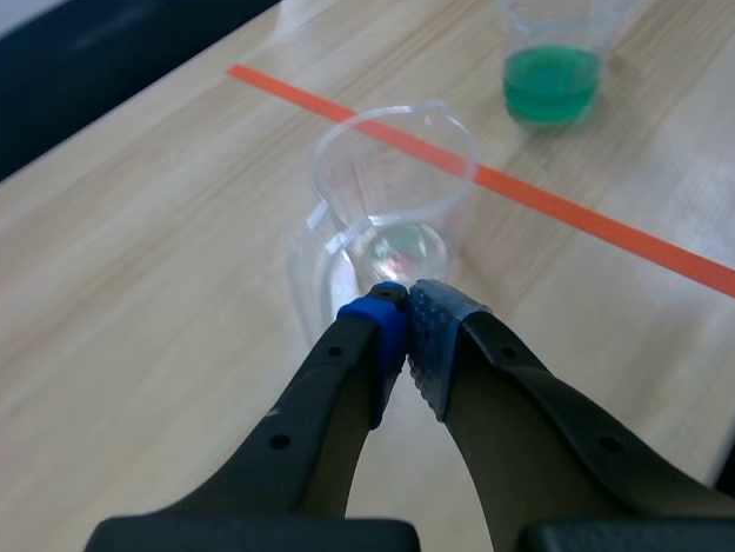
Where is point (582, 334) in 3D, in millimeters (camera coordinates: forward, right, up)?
(267, 126, -34)

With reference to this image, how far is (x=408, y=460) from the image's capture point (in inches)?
9.53

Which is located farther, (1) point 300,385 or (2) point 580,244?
(2) point 580,244

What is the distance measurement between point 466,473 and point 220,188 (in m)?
0.296

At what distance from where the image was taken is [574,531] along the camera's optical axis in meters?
0.042

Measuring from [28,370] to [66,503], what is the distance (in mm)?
107

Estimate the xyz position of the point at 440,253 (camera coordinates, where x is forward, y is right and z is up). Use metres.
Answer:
(0.282, 0.044, 0.014)

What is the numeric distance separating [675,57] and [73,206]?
0.550 metres

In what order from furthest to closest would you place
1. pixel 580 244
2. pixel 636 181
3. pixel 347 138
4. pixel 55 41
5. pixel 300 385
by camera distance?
1. pixel 55 41
2. pixel 636 181
3. pixel 580 244
4. pixel 347 138
5. pixel 300 385

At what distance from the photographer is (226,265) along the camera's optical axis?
34.3 cm

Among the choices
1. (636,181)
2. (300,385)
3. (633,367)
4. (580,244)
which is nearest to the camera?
(300,385)

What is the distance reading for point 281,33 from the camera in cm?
54.1

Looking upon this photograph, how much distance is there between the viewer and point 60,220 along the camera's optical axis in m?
0.404

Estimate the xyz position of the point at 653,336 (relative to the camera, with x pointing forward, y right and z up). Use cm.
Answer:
(26.0, 16.4, -3.4)

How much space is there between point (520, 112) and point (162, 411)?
13.70 inches

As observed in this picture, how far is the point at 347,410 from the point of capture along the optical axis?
0.081 m

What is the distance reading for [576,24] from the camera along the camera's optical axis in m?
0.314

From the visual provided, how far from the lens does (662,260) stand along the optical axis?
0.942ft

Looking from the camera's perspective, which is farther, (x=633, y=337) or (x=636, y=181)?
(x=636, y=181)

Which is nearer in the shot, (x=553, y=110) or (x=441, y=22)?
(x=553, y=110)

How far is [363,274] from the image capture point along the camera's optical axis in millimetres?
315

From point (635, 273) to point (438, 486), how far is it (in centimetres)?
17.9

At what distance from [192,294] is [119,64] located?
355mm
